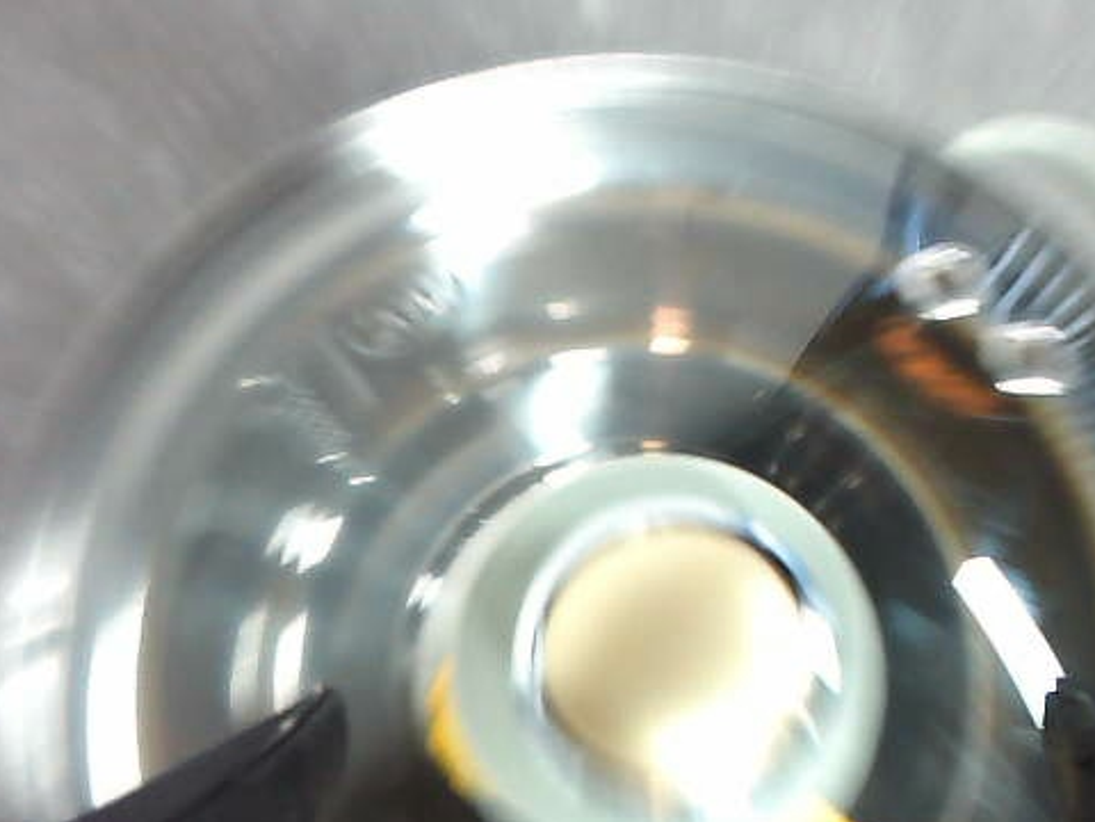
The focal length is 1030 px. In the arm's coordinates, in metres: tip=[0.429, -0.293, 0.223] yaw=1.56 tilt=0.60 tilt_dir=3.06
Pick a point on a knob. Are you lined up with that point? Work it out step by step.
Knob: at (660, 663)
Where the gripper would land, going straight down: (690, 723)
Gap right in the image ≈ -0.004 m
Gap up in the image ≈ 0.009 m
Image right, in the arm's axes = (cos(yaw), sin(yaw)) = (cos(1.56), sin(1.56)) = (0.011, 1.000)
Image up, in the arm's axes = (-sin(yaw), cos(yaw)) = (-1.000, 0.011)
Move = gap right * image right + gap up * image up = -0.004 * (0.011, 1.000) + 0.009 * (-1.000, 0.011) = (-0.009, -0.004) m
New position = tip + move = (0.429, -0.293) + (-0.009, -0.004) = (0.420, -0.297) m
Length of the move = sqrt((-0.009)^2 + (-0.004)^2) = 0.010 m
Lined up (within 0.02 m)? 0.010 < 0.02, so yes
